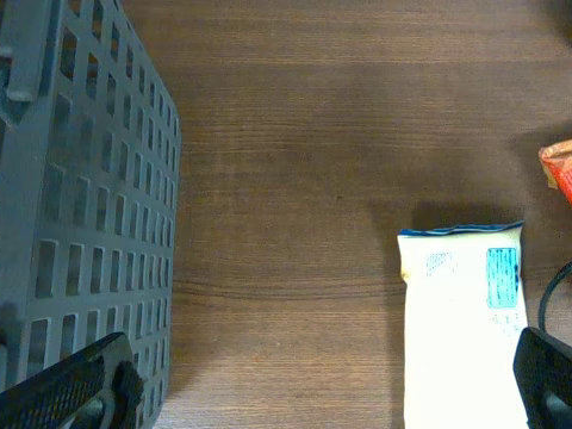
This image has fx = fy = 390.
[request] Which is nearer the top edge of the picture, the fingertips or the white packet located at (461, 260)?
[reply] The white packet located at (461, 260) is nearer the top of the picture than the fingertips.
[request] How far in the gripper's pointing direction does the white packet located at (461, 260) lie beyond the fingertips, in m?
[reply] 0.254 m along the approach axis.
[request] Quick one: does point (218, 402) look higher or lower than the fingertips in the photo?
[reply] Point (218, 402) is lower in the photo.
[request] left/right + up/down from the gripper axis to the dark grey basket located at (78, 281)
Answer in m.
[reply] It's 0.140 m left and 0.056 m down in the gripper's frame.
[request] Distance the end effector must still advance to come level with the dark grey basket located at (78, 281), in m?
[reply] About 0.106 m along the axis.
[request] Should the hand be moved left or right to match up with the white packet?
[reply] The answer is right.
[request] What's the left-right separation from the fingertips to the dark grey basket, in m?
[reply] From here, 0.140 m left.
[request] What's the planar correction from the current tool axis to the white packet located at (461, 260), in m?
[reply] The sideways and vertical offset from the gripper's axis to the white packet located at (461, 260) is 0.132 m right and 0.136 m down.
